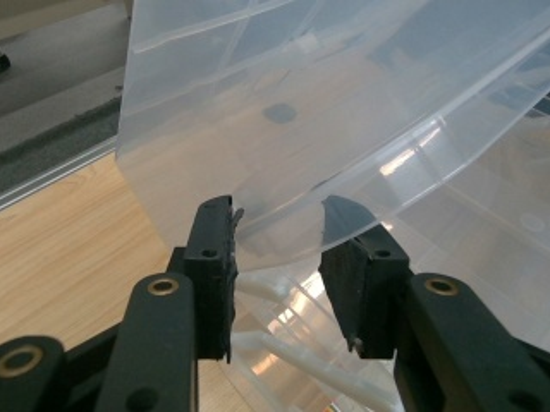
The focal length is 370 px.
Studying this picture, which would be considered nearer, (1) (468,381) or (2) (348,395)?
(1) (468,381)

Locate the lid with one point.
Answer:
(356, 110)

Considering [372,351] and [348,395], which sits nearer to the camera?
[372,351]

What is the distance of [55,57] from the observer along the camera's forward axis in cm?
155.2

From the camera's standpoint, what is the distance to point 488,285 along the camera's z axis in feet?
1.204

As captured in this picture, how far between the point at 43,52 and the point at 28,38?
0.565 ft

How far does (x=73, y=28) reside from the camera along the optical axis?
1725 millimetres

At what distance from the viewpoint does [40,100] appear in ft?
4.441

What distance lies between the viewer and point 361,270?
8.1cm

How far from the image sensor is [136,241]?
361 millimetres

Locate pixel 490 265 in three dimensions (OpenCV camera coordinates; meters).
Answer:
(0.208, 0.058, 0.381)

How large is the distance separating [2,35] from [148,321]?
4.707 feet

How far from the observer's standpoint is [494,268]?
380 mm

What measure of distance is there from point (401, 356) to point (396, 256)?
2.0 centimetres

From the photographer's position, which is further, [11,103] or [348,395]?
[11,103]

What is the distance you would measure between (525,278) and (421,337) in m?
0.379

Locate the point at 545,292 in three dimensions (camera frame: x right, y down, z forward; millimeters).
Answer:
(250, 81, 370)

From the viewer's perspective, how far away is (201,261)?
0.075 m
